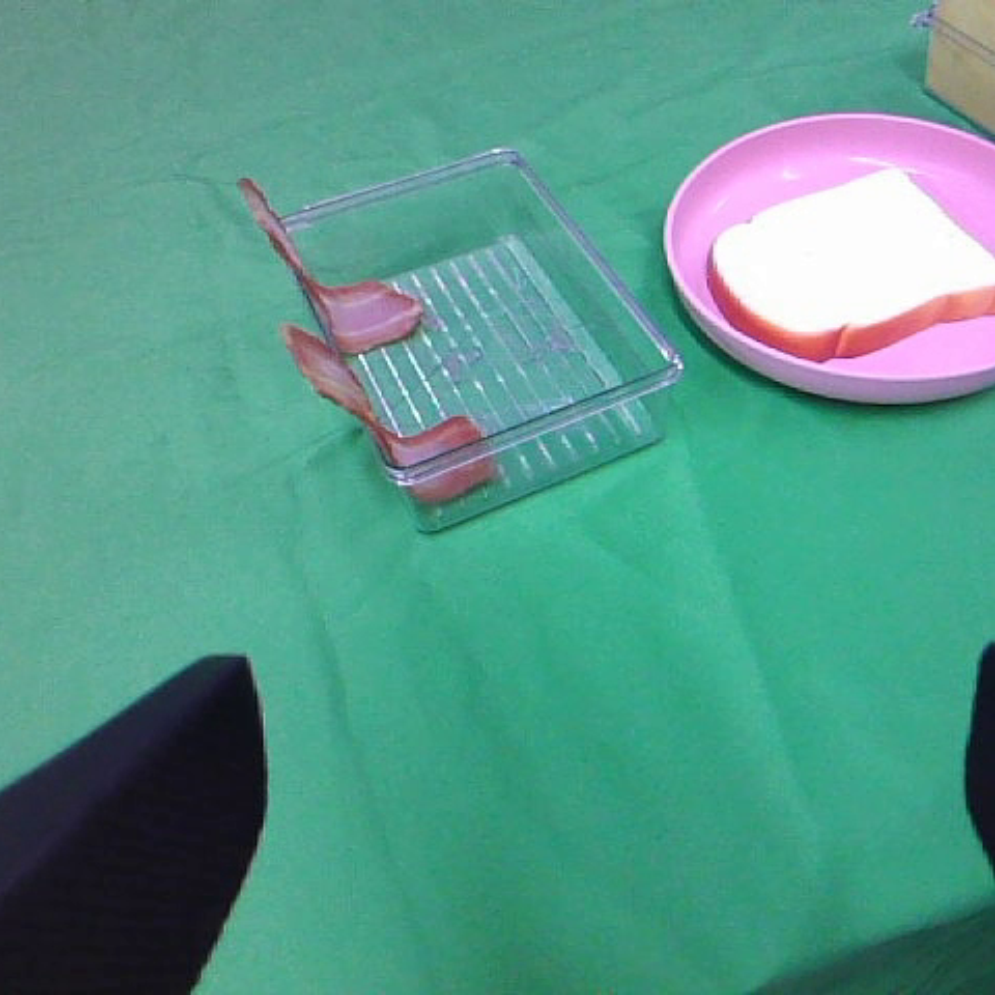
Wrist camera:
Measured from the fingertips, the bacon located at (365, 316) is 438 mm away.
